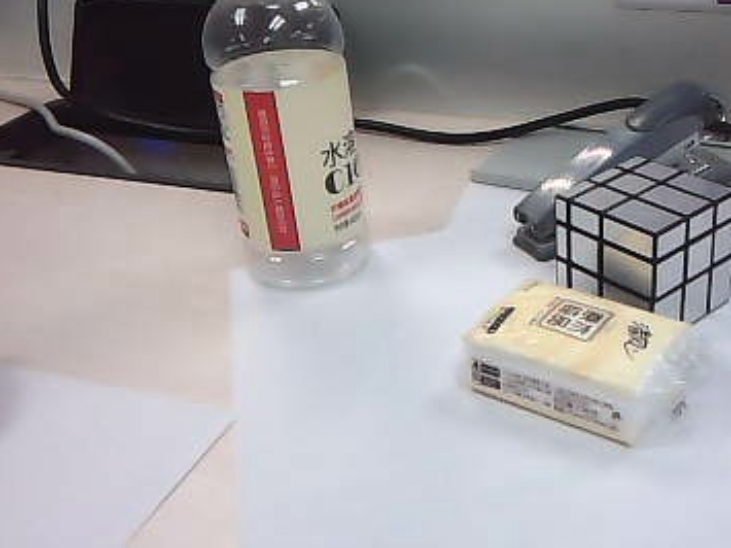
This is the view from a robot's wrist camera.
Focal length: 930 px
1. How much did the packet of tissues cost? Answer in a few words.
Can't tell from the photo
2. distance the point at (373,520) and the small cream packet at pixel (583,361)
Around 0.097 m
3. What distance separates the point at (606,417) from the camera?
Around 0.350 m
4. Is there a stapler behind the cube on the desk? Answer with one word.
Yes
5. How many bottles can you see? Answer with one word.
One
6. Need the farther of the point at (503,40) and the small cream packet at pixel (583,361) from the camera.
The point at (503,40)
